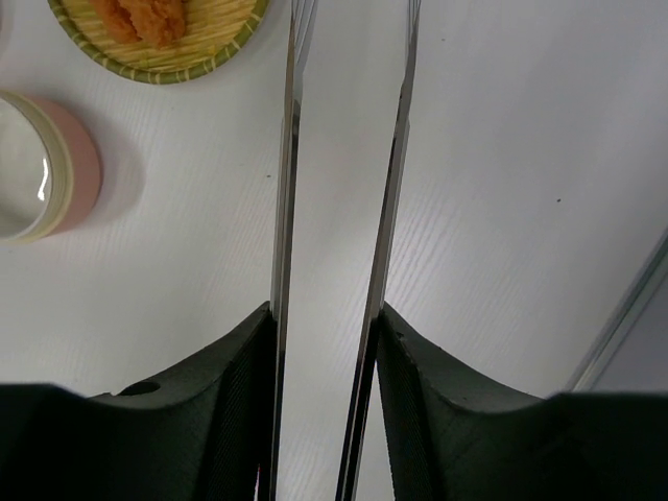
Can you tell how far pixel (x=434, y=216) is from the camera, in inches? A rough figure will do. Roughly 13 in.
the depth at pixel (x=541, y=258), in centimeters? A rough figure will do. 33 cm.
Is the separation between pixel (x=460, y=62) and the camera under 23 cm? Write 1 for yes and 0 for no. 0
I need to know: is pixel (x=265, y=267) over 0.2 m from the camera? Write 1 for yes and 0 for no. 1
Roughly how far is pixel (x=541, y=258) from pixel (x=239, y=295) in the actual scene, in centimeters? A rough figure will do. ~25 cm
